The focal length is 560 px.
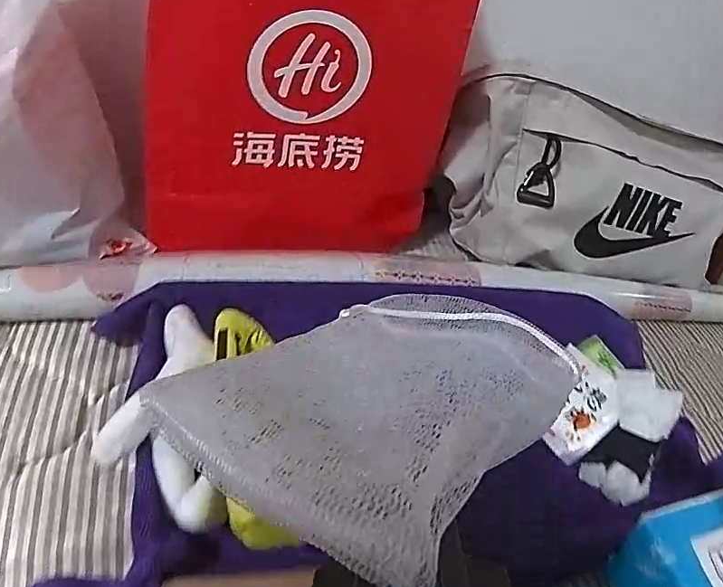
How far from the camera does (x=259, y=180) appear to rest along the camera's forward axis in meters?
0.409

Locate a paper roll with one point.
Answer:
(294, 269)

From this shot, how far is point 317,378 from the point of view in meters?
0.135

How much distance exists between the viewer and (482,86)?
0.442 meters

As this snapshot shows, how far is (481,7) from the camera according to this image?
0.475 metres

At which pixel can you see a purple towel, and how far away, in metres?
[531,515], 0.283 metres

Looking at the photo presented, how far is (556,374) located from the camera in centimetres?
15.2

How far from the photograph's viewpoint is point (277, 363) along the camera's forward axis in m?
0.136

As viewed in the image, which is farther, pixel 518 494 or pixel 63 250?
pixel 63 250

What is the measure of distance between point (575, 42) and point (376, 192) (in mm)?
290

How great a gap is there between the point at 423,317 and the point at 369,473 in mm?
67

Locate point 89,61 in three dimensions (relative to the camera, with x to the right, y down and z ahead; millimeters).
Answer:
(-200, -175, 350)

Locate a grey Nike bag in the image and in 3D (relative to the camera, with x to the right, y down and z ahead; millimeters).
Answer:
(605, 189), at (209, -96, 447)

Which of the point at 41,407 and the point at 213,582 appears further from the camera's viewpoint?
the point at 41,407

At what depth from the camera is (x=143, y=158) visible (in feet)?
1.336

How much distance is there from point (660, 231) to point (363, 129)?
0.958 ft

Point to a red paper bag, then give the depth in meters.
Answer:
(316,79), 0.369 meters

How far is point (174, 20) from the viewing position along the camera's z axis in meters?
0.321

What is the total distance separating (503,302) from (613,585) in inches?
8.53

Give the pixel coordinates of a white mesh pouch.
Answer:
[360,431]

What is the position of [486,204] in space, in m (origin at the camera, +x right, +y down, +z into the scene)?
(0.106, -0.078, 0.468)

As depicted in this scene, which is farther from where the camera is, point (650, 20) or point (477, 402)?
point (650, 20)
